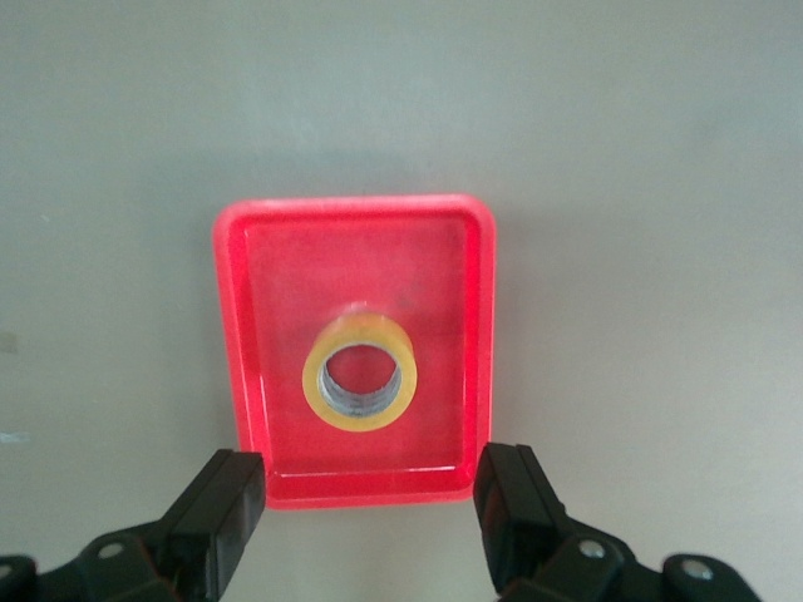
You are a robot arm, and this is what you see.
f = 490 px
**Does the red tray near (x=305, y=264) fit in 200 millimetres of space side to side?**
No.

**How wide must the gripper open to fit around the tape near (x=349, y=410)? Roughly is fine. Don't use digits.**
One hundred ten millimetres.

